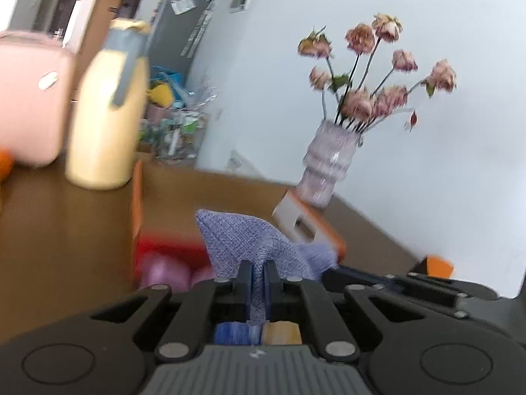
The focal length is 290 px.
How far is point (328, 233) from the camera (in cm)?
49.6
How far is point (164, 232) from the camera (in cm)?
43.7
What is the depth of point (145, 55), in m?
0.46
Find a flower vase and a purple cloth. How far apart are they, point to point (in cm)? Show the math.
Flower vase: at (329, 157), depth ≈ 77.0 cm
Purple cloth: at (244, 241), depth ≈ 14.3 cm
Difference in the image plane ≈ 24.1 cm
Depth difference = 77.0 - 14.3 = 62.7 cm
Straight-line distance = √(difference in the image plane² + depth difference²) = √(24.1² + 62.7²) = 67.2 cm
